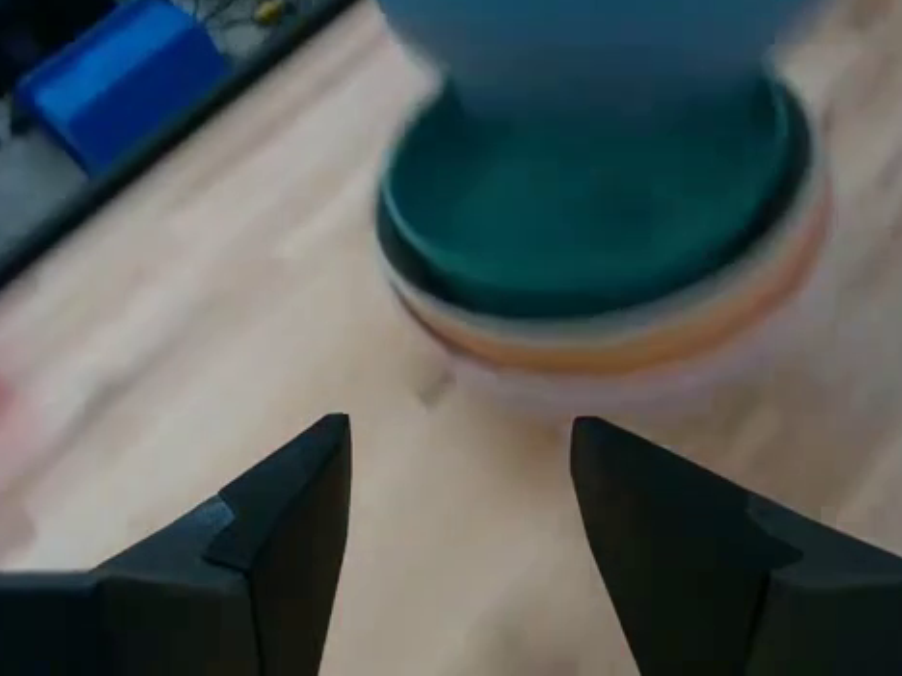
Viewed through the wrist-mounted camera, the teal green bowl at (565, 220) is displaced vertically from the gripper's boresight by 1.5 centimetres up.
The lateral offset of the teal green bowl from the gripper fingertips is 5.0 centimetres to the right.
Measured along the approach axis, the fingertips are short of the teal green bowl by 14.6 centimetres.
